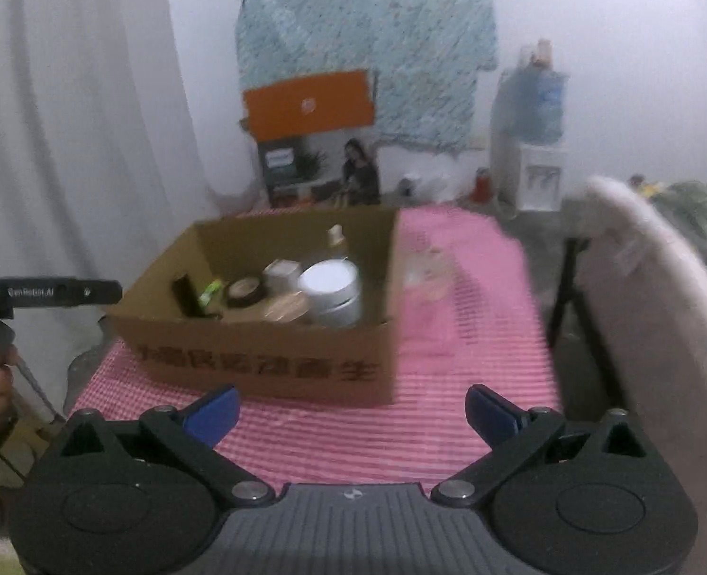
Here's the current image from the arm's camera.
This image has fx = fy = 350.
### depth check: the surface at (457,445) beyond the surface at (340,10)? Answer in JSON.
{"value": false}

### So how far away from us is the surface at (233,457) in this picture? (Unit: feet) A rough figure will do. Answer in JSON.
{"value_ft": 1}

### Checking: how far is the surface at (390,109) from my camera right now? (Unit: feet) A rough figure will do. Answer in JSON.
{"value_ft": 5}

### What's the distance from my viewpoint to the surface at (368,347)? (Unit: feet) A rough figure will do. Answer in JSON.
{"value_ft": 1}

